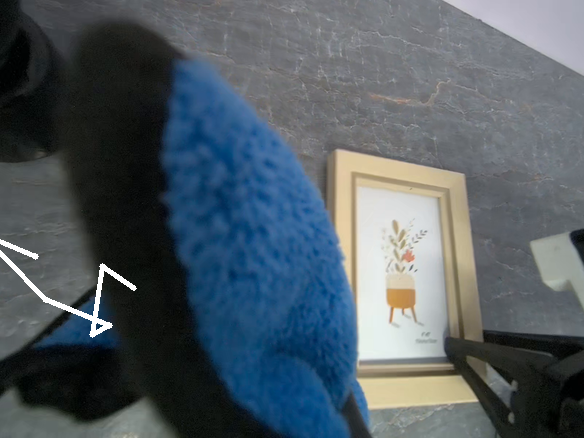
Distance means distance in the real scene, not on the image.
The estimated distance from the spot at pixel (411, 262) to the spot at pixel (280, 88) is 7.9 inches.
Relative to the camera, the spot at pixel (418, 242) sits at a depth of 8.8 inches.
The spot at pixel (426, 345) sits 8.2 inches from the camera.
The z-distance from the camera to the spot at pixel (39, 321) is 6.6 inches.
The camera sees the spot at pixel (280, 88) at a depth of 9.6 inches.
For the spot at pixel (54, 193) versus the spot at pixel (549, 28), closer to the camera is the spot at pixel (54, 193).
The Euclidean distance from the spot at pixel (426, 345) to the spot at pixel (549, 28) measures 18.1 inches.
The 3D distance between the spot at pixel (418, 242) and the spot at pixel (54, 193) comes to 11.7 inches.
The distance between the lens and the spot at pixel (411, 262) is 8.6 inches.
